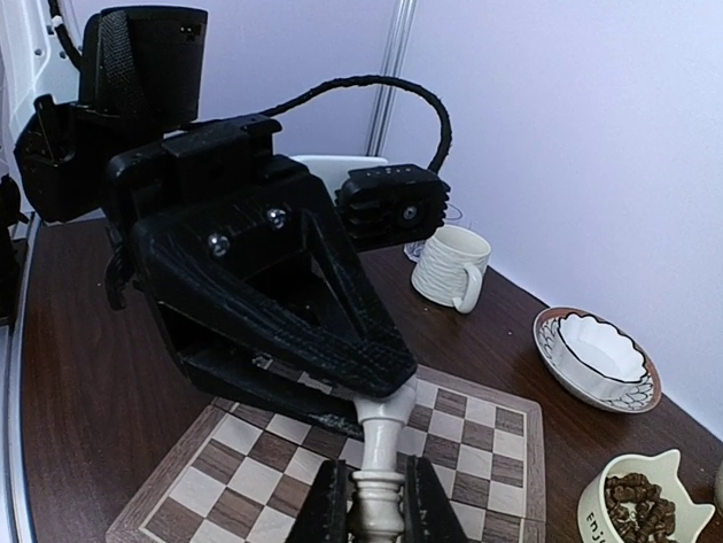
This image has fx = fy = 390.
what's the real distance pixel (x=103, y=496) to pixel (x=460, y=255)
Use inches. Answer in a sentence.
The segment joining pixel (x=103, y=496) and pixel (x=460, y=255) has a length of 18.3 in.
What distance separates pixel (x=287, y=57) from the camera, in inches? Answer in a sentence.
Relative to the camera, pixel (x=287, y=57) sits at a depth of 26.1 in.
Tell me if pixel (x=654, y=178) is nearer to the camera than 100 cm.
Yes.
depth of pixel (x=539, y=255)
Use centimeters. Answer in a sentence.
The z-distance from the camera to pixel (x=539, y=255) is 62.1 cm.
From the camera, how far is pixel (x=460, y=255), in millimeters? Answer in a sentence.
Relative to the camera, pixel (x=460, y=255) sits at a depth of 493 mm.
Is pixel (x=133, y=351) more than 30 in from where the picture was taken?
No.
